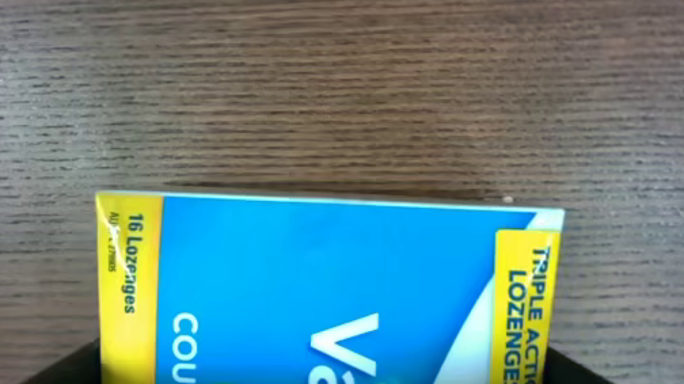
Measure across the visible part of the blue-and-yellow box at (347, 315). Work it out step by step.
True size ≈ 7.7 cm
Opposite edges: (99, 315), (551, 315)
Size in pixels = 551 - 99 = 452 px
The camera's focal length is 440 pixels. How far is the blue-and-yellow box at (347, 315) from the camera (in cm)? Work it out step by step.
Distance from the camera = focal length · true size / size in pixels = 440 · 7.7 / 452 = 7.5 cm
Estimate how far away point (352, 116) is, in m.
0.101
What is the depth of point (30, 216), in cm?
10.5
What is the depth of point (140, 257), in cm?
7.4
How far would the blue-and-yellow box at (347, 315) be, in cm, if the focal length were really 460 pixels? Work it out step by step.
Distance from the camera = focal length · true size / size in pixels = 460 · 7.7 / 452 = 7.8 cm
